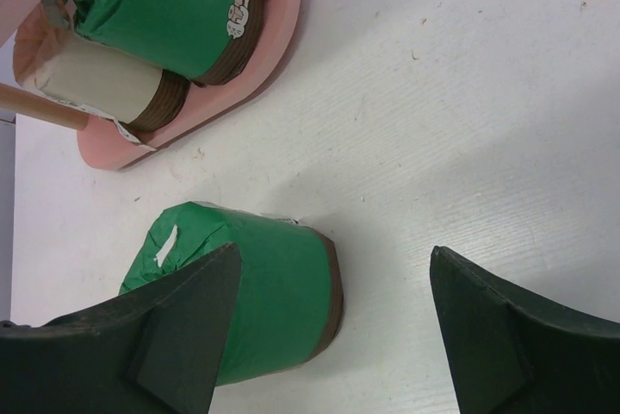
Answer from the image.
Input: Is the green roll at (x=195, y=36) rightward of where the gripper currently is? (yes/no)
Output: no
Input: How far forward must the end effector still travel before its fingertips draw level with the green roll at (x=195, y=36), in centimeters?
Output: 22
